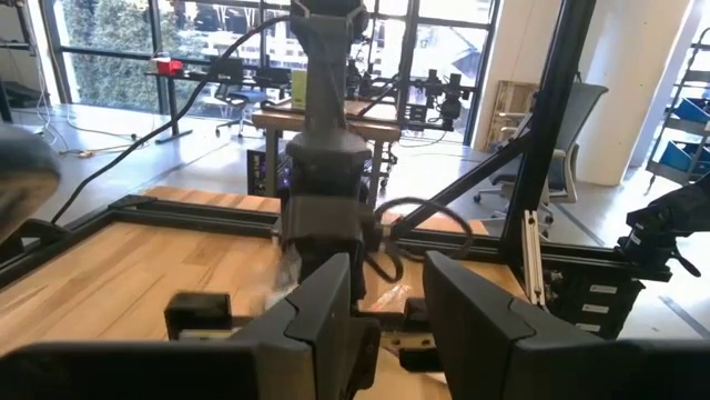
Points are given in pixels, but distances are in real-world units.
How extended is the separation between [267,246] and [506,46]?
4.154m

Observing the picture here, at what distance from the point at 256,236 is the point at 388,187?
261.3cm

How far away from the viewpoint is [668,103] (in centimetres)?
386.1

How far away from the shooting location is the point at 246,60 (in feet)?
12.387

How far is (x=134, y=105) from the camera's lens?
452.7 centimetres

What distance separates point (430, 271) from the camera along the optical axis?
0.096 metres

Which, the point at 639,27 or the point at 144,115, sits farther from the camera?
the point at 144,115

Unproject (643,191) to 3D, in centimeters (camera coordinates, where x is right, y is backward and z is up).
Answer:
(323.1, -400.6, 13.3)

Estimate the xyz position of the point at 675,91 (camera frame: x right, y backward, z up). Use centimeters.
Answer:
(338.0, -378.3, 118.8)

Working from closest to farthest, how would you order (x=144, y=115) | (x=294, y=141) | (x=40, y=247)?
(x=294, y=141) → (x=40, y=247) → (x=144, y=115)

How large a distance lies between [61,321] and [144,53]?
484.6cm

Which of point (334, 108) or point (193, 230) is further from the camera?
point (193, 230)

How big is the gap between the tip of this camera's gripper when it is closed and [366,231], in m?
0.122

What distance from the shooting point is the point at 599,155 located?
3.920m

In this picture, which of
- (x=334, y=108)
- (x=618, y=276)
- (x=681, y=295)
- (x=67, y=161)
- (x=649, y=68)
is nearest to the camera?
(x=334, y=108)

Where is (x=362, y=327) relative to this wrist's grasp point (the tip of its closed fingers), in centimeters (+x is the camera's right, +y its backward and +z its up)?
(-0.7, -10.0, -5.3)

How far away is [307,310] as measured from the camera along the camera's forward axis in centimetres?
6.8

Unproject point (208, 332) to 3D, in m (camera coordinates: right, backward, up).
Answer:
(-0.094, -0.224, -0.081)

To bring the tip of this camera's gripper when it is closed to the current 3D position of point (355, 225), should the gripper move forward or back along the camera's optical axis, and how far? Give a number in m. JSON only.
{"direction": "forward", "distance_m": 0.110}

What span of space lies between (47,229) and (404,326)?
592mm

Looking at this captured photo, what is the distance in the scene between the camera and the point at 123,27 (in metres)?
4.204

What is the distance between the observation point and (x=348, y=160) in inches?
10.44

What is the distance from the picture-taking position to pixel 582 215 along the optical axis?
3.225 metres

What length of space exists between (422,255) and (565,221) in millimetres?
2903

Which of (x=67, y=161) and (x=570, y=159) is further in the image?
(x=67, y=161)

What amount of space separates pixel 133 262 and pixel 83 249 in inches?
3.89

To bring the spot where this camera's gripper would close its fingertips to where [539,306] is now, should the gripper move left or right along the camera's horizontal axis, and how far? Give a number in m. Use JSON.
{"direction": "right", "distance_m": 0.263}
